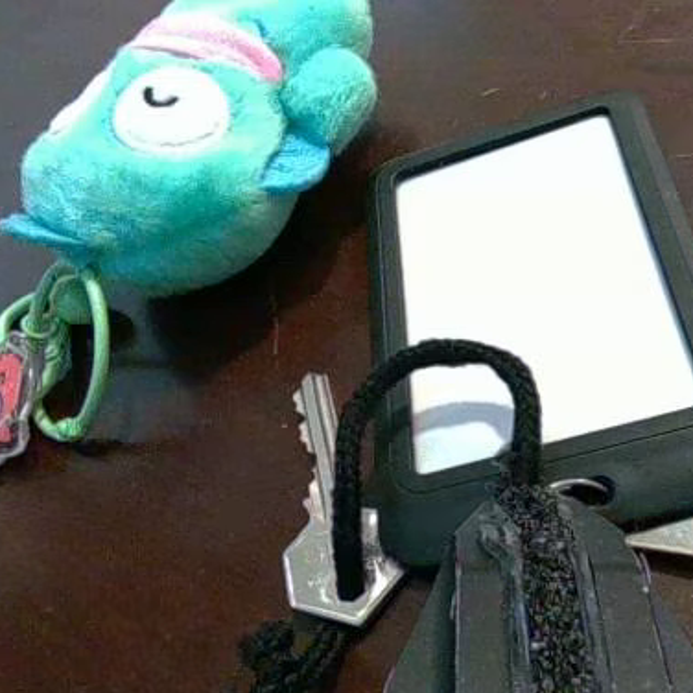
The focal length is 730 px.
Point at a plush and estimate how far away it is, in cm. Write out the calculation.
Pixel: (166, 176)
Opposite edges: (112, 60), (293, 200)
Size in the image = sqrt((293 - 112)^2 + (200 - 60)^2) = 229 px
Actual size: about 5.0 cm
Depth = focal length * actual size / size in the image = 730 * 5.0 / 229 = 15.9 cm
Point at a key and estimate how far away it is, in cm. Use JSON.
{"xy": [310, 572], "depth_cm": 12.7}
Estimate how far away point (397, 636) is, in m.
0.12
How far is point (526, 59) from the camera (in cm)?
19.6
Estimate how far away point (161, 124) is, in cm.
15.2
